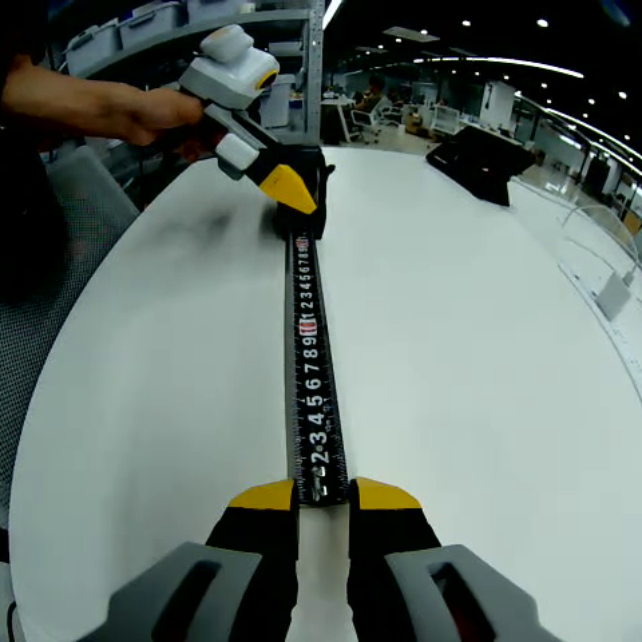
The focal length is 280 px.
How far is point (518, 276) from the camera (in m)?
0.250
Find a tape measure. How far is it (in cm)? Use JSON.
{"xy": [317, 471], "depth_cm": 11.3}
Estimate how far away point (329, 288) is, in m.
0.217
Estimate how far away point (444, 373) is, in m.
0.172
